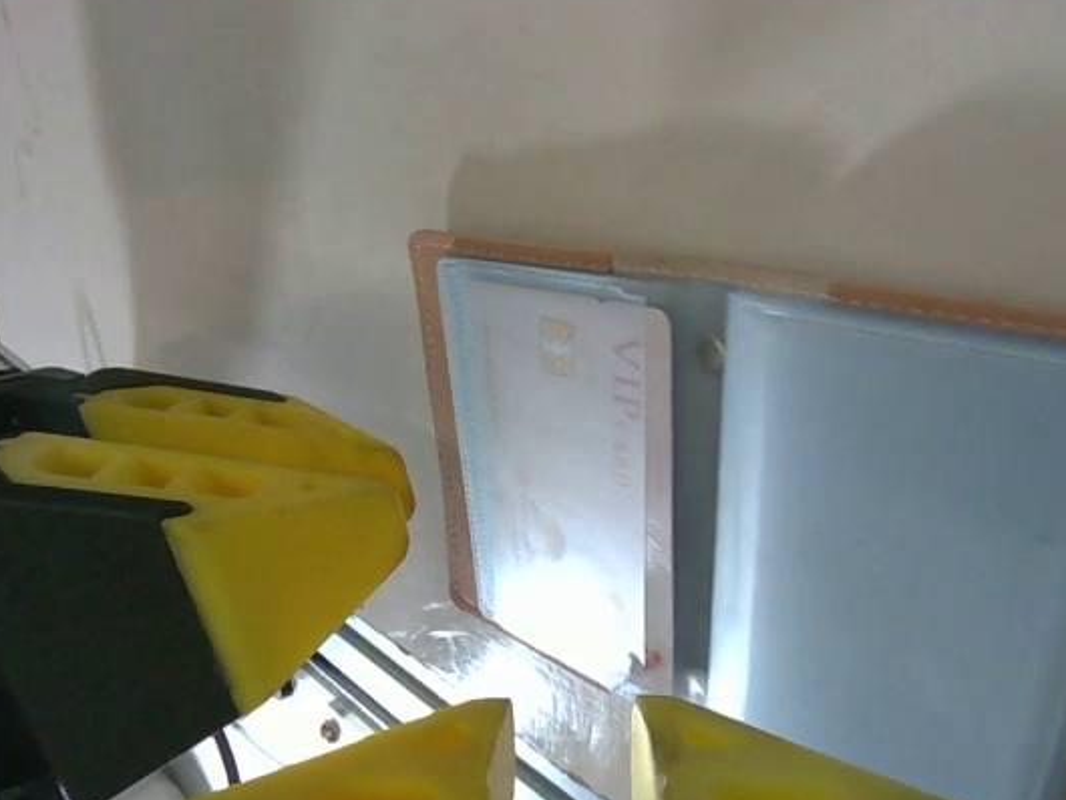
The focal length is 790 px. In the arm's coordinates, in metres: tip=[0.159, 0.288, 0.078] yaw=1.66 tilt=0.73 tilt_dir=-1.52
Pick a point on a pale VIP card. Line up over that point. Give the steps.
Pale VIP card: at (578, 475)
Going straight down, the gripper lands at: (798, 551)
Error right in the image ≈ -0.048 m
Error up in the image ≈ -0.003 m
Image right, in the arm's axes = (cos(yaw), sin(yaw)) = (cos(1.66), sin(1.66)) = (-0.089, 0.996)
Image up, in the arm's axes = (-sin(yaw), cos(yaw)) = (-0.996, -0.089)
Move = error right * image right + error up * image up = -0.048 * (-0.089, 0.996) + (-0.003) * (-0.996, -0.089) = (0.007, -0.048) m
Goal = tip + move = (0.159, 0.288) + (0.007, -0.048) = (0.166, 0.240) m
Distance to move = sqrt(0.007^2 + (-0.048)^2) = 0.049 m
Lined up before the move (within 0.02 m)? 0.049 >= 0.02, so no
